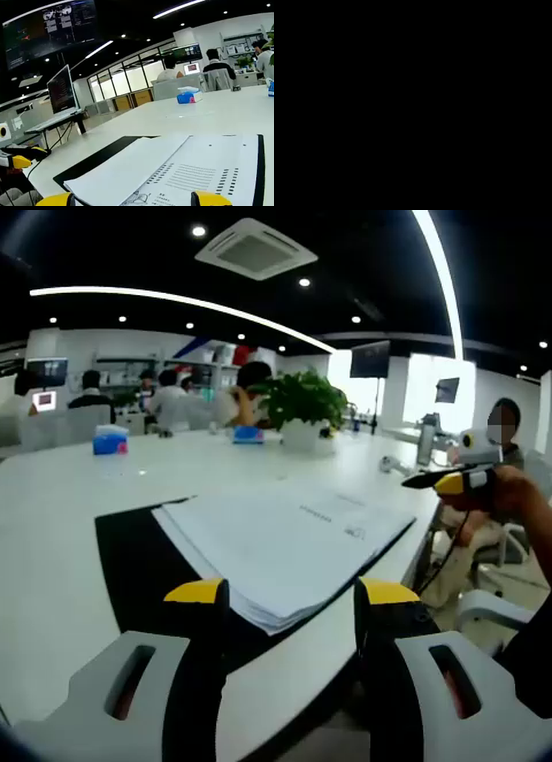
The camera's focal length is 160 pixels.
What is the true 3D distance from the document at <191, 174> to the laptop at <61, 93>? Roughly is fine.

0.8 m.

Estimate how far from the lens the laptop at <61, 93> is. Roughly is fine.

0.8 m.

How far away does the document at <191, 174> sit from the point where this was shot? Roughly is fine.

0.2 m.

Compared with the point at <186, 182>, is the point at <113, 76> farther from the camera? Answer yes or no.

Yes.

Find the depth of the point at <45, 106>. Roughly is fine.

5.4 m.

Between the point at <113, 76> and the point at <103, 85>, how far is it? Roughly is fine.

0.5 m.

